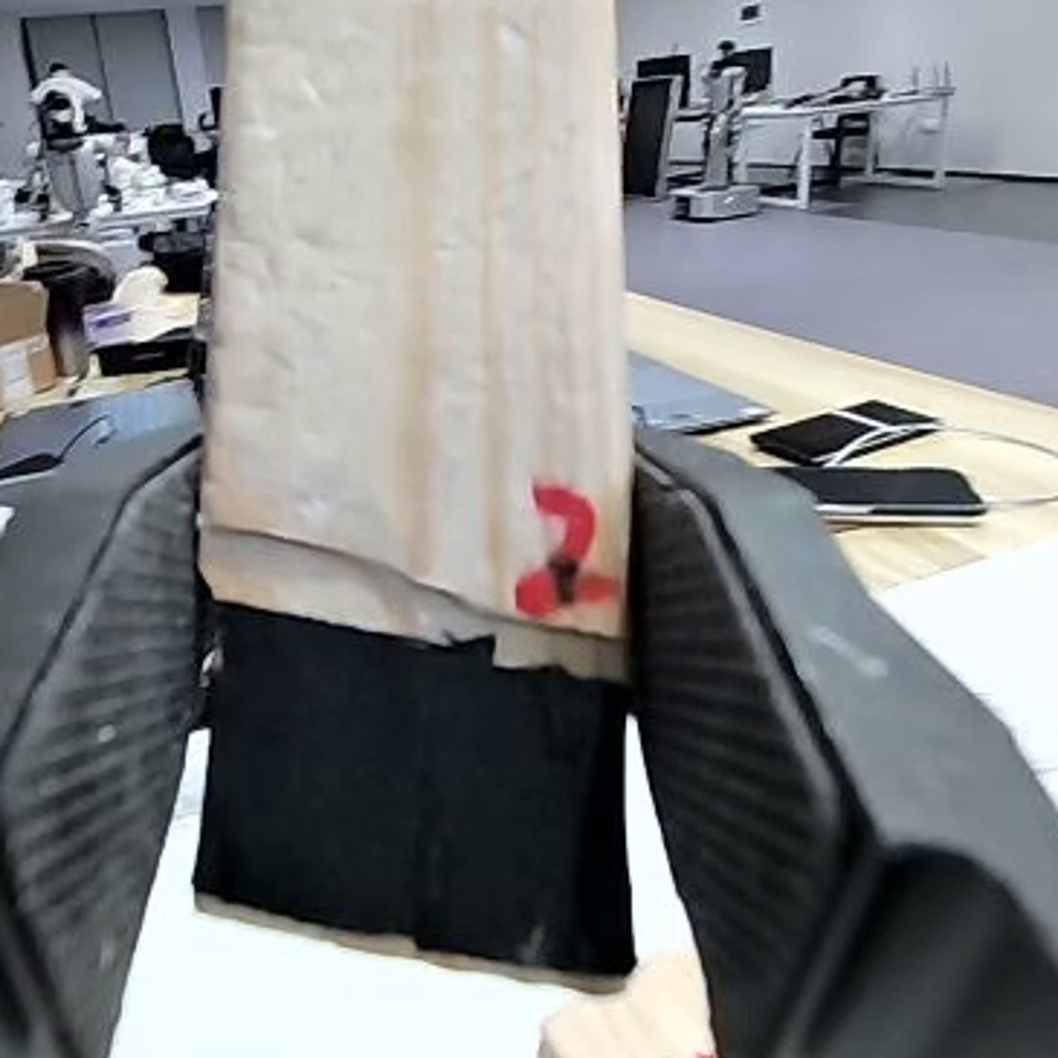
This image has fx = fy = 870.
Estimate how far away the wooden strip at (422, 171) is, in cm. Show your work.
True size ≈ 3.7 cm
Edge pixels: (227, 171), (615, 171)
Apparent size = 615 - 227 = 388 px
Depth = focal length × true size / apparent size = 870 × 3.7 / 388 = 8.3 cm
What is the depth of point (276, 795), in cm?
7.9
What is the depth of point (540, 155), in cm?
8.3
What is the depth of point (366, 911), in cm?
7.8
